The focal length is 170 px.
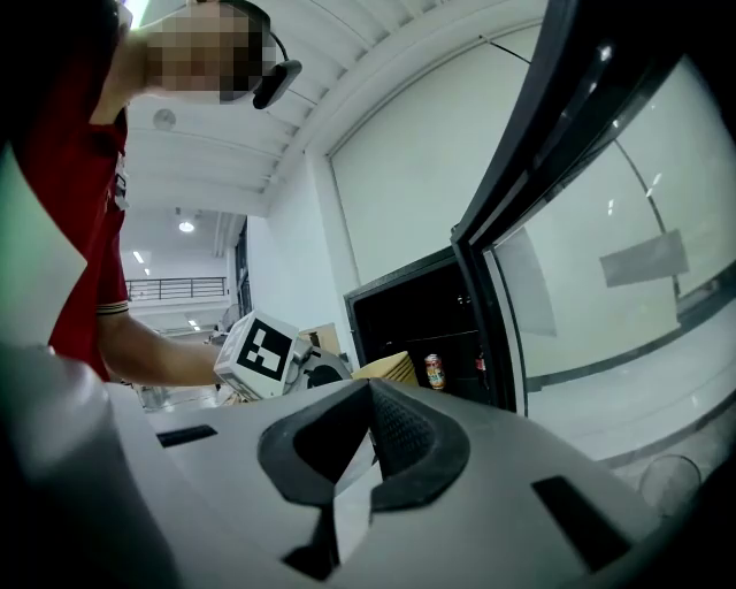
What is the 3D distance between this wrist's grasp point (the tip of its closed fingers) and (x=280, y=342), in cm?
11.5

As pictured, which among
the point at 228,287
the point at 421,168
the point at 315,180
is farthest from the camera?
the point at 228,287

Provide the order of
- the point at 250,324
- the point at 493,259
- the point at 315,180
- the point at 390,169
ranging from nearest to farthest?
the point at 250,324 < the point at 493,259 < the point at 390,169 < the point at 315,180

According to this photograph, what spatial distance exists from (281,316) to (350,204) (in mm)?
1382

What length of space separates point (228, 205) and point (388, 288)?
2616mm

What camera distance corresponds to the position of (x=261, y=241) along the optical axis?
2262 millimetres

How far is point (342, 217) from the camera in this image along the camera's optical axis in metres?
1.393

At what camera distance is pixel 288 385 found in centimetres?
18.0

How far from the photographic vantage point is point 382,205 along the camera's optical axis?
44.95 inches

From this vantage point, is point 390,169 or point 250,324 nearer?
point 250,324

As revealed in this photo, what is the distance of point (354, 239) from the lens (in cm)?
132.9

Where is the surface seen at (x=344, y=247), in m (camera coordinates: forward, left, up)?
(1.321, 0.184, 0.346)

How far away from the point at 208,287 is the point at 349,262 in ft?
20.594

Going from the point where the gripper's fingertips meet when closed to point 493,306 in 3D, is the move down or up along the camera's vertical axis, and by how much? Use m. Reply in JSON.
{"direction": "up", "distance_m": 0.034}

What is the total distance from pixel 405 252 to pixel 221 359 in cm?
103.3

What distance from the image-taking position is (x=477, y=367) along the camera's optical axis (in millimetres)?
440

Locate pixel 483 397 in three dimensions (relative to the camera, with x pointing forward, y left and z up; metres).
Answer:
(0.439, -0.364, -0.332)

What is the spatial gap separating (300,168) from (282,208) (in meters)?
0.504

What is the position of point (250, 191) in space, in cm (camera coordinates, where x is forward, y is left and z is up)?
(197.1, 166.2, 142.1)

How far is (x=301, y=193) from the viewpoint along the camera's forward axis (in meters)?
1.485

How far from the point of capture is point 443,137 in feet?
2.671

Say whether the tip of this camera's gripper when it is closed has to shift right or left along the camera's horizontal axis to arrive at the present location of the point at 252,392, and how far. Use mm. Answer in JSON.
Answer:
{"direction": "left", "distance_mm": 106}

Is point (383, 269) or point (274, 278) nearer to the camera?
point (383, 269)

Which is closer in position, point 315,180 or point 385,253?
point 385,253

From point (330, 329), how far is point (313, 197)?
110.9 centimetres

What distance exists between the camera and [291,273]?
1.616 m

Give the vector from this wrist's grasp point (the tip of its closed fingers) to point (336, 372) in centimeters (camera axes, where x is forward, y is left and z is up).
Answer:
(13.6, 4.0, -6.6)
